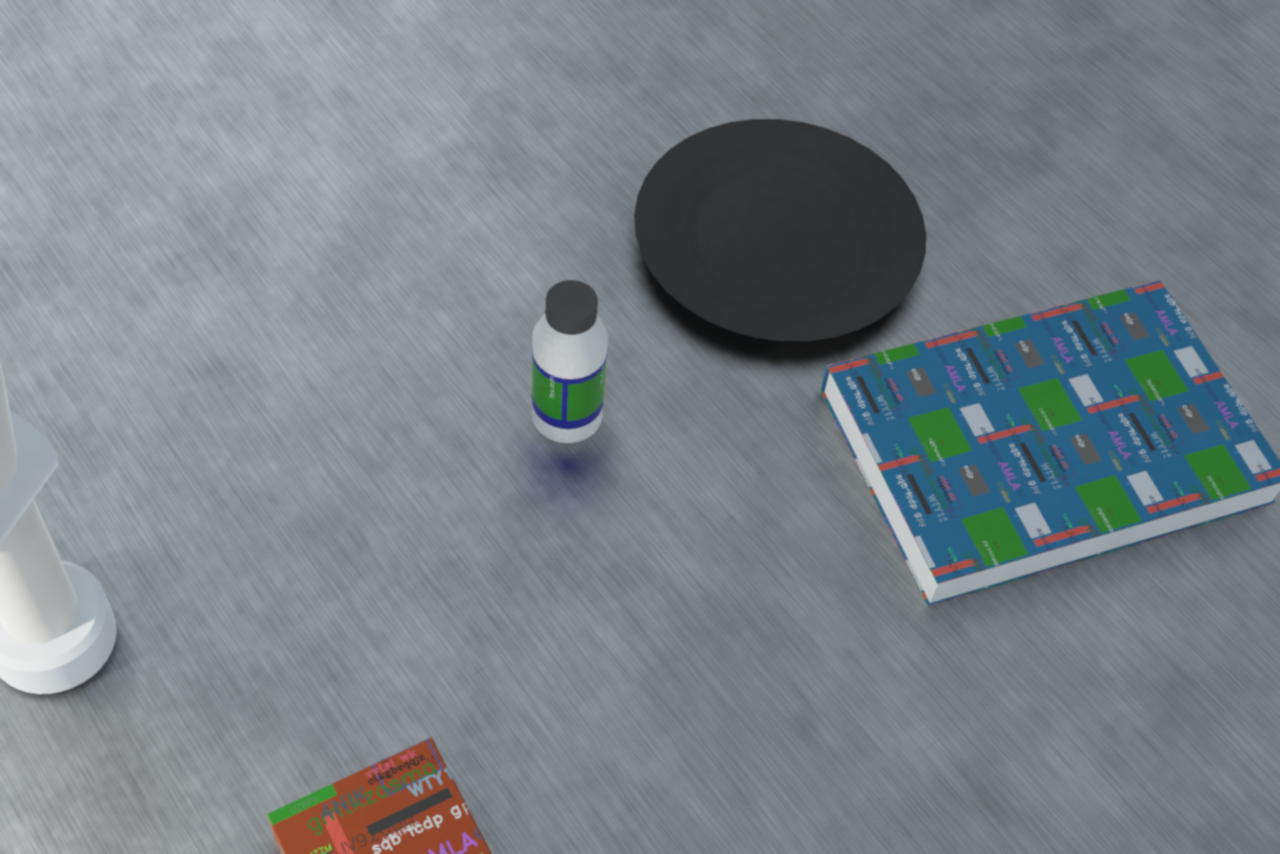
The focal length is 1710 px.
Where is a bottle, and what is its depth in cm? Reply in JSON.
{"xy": [569, 364], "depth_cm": 99.0}
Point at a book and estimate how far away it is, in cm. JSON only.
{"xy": [1048, 439], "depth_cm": 104.4}
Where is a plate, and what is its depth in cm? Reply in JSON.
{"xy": [780, 230], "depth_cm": 115.9}
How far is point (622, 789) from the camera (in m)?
0.929
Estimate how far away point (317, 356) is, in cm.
108.2
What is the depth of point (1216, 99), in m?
1.263
